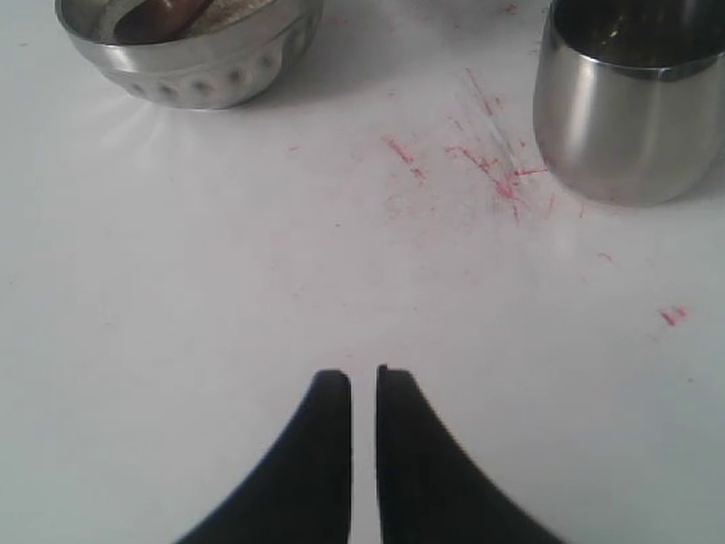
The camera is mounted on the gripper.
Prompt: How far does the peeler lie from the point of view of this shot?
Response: Not visible.

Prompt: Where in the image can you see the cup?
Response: <634, 98>

